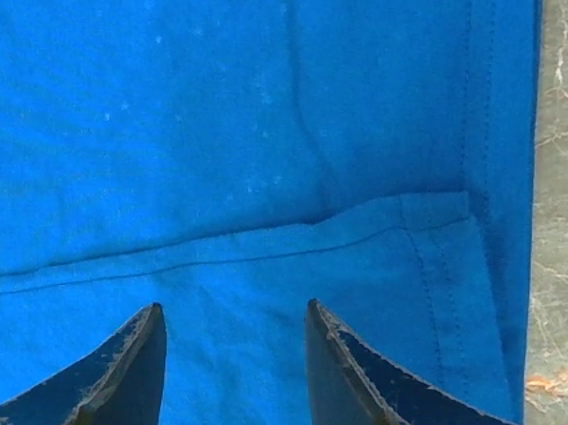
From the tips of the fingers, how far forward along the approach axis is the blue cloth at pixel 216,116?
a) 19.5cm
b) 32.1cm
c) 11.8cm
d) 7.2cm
d)
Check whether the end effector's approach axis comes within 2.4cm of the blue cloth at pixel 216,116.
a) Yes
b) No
a)
